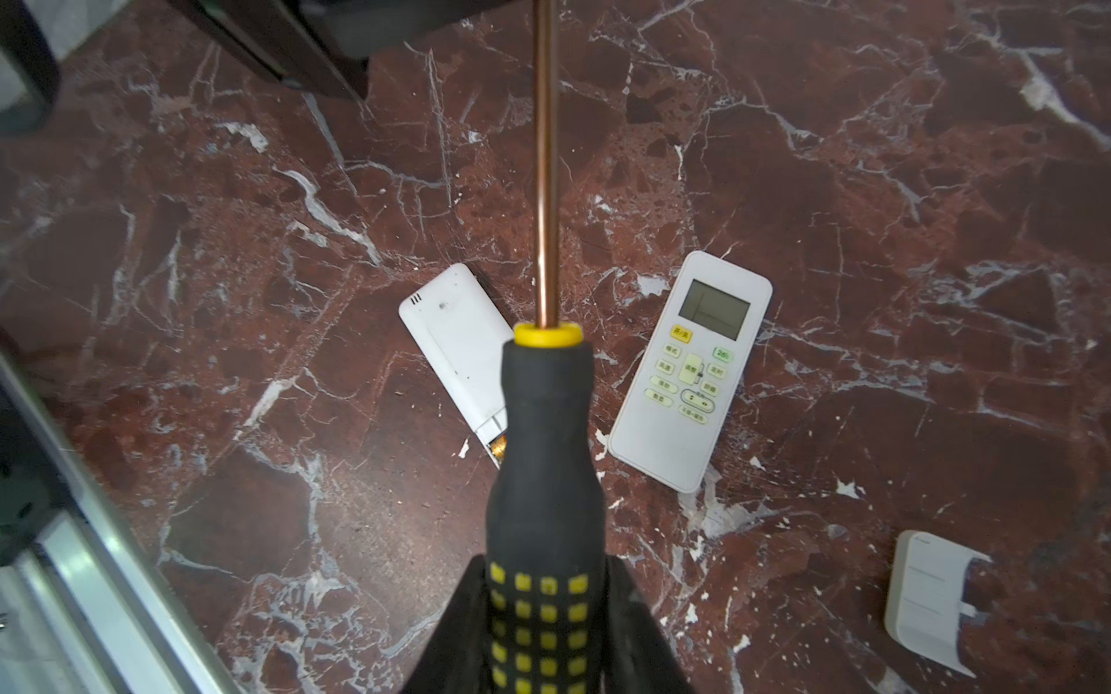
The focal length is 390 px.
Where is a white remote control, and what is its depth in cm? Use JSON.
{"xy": [669, 423], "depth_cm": 22.3}
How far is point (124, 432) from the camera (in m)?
0.272
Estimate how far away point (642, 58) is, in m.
0.304
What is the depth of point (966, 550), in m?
0.201
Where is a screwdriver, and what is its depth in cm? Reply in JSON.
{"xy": [538, 668], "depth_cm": 7.2}
